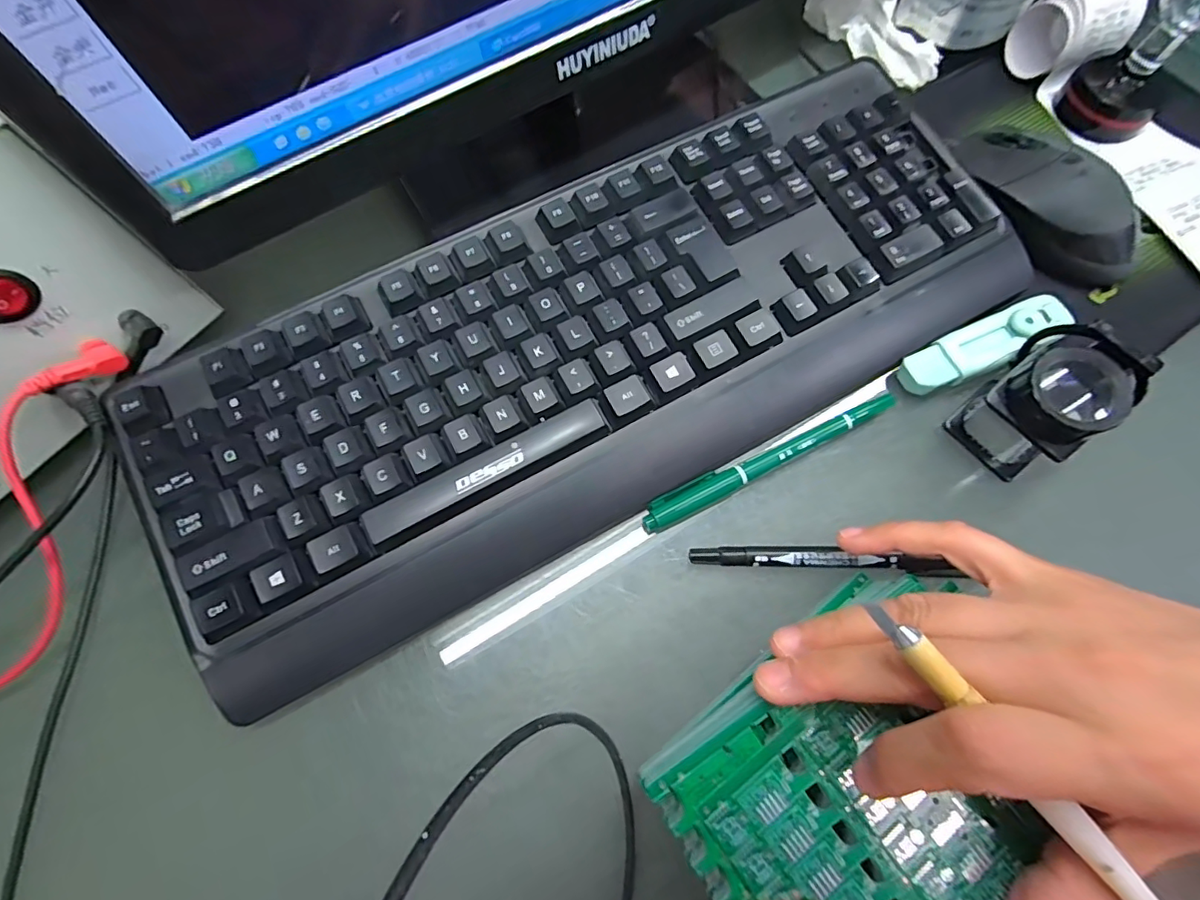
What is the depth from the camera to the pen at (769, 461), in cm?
25.7
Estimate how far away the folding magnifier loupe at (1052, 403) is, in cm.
23.9
